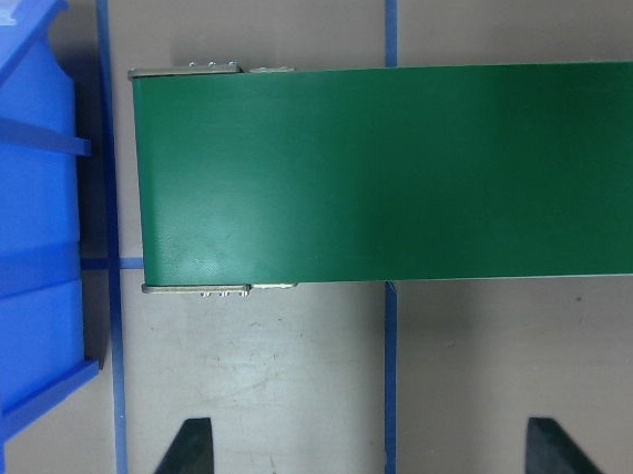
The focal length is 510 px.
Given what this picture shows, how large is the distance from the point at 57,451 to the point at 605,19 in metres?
0.60

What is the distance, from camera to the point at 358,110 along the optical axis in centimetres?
36.0

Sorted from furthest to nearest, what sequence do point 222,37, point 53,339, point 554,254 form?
point 222,37, point 53,339, point 554,254

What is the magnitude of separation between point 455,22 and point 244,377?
347 millimetres

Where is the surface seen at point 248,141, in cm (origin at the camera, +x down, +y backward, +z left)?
(-6.8, -36.5, 4.7)

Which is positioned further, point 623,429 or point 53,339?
point 623,429

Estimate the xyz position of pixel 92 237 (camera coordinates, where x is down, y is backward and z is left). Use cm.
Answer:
(0.1, -44.7, 19.1)

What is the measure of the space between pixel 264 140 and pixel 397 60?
0.464 feet

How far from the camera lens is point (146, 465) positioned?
45.9 cm

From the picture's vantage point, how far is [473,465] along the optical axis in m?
0.44

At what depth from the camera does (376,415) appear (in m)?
0.45

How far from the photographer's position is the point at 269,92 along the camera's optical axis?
1.186 ft

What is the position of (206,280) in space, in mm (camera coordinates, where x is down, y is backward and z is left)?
(31, -371, 78)

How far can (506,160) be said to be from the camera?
357 mm

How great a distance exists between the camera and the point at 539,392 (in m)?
0.44

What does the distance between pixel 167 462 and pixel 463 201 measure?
28.8 cm

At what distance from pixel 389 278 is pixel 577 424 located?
0.23m

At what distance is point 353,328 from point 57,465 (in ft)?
0.96

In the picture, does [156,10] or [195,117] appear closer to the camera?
[195,117]

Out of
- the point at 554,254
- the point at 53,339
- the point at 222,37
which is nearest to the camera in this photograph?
the point at 554,254

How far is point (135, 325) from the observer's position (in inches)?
17.72

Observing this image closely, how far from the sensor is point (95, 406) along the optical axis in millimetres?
457
